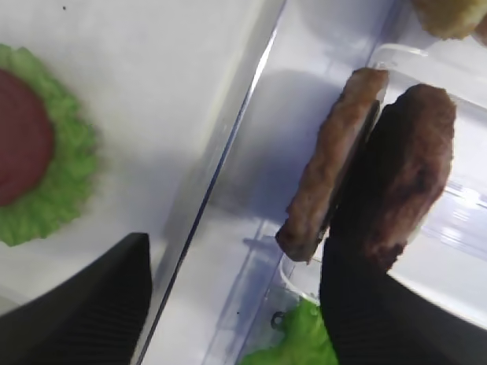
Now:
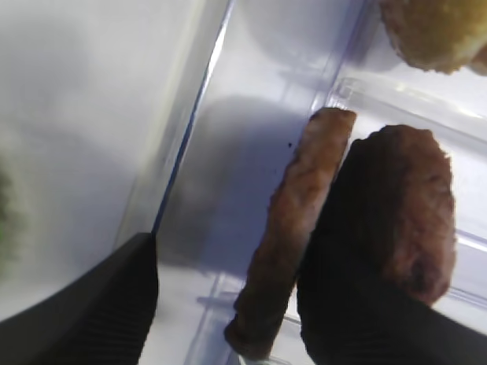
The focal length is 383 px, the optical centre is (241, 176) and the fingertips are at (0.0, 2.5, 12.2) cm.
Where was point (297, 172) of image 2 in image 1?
[342, 106]
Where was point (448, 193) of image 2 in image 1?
[450, 125]
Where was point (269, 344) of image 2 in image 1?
[312, 249]
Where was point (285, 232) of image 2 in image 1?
[331, 145]
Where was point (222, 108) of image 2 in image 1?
[276, 79]
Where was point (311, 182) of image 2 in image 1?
[353, 112]
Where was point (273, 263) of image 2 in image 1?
[319, 170]
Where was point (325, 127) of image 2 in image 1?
[364, 77]
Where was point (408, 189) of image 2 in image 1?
[420, 120]
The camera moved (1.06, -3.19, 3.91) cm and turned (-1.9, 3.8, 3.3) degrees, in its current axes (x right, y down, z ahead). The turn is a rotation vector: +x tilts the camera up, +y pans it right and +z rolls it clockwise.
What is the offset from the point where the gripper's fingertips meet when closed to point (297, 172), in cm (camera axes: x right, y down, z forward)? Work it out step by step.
Match in image 1: (342, 106)
Lens distortion: small
With the camera's turn undone = (342, 106) rotated by (1.9, -3.8, -3.3) degrees = (311, 89)
Disparity in y = 89 - 172 = -83 px
Pixels from centre = 89 - 176 = -87 px
Depth = (focal length * move down - pixels from centre * move ahead) / disparity = (383 * (-3.19) - (-87) * 3.91) / (-83) = (-1221.77 - (-340.17)) / (-83) = -881.6 / (-83) = 10.6 cm
Right of the camera = (x - centre x) * depth / focal length = (297 - 241) * 10.6 / 383 = 1.5 cm
Down from the camera = (y - centre y) * depth / focal length = (172 - 176) * 10.6 / 383 = -0.1 cm
From the fingertips = (right, down, depth) - fingertips = (1.5, -0.1, 10.6) - (0.0, 2.5, 12.2) = (1.5, -2.6, -1.6) cm
Between the fingers? no
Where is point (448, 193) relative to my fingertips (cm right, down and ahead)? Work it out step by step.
Match in image 1: (450, 125)
Lens distortion: small
With the camera's turn undone = (450, 125) rotated by (1.9, -3.8, -3.3) degrees = (416, 103)
Disparity in y = 103 - 193 = -90 px
Pixels from centre = 103 - 176 = -73 px
Depth = (focal length * move down - pixels from centre * move ahead) / disparity = (383 * (-3.19) - (-73) * 3.91) / (-90) = (-1221.77 - (-285.43)) / (-90) = -936.34 / (-90) = 10.4 cm
Right of the camera = (x - centre x) * depth / focal length = (448 - 241) * 10.4 / 383 = 5.6 cm
Down from the camera = (y - centre y) * depth / focal length = (193 - 176) * 10.4 / 383 = 0.5 cm
From the fingertips = (right, down, depth) - fingertips = (5.6, 0.5, 10.4) - (0.0, 2.5, 12.2) = (5.6, -2.0, -1.8) cm
Between the fingers? no
